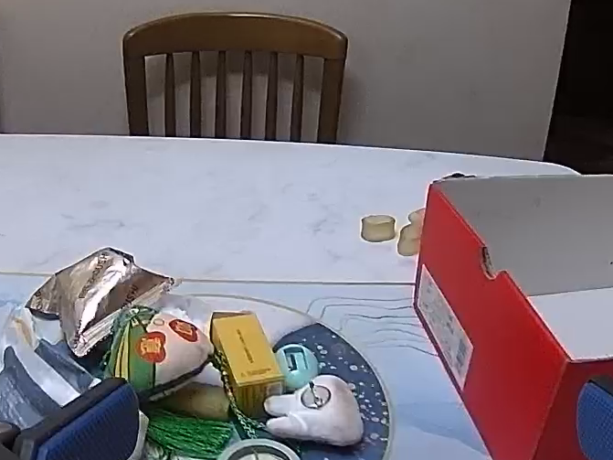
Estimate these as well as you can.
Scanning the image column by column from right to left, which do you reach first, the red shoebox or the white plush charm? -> the red shoebox
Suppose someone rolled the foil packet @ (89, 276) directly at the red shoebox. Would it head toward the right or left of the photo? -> right
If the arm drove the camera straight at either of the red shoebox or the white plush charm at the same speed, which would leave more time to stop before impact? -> the red shoebox
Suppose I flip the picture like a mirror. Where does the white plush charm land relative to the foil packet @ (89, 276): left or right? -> left
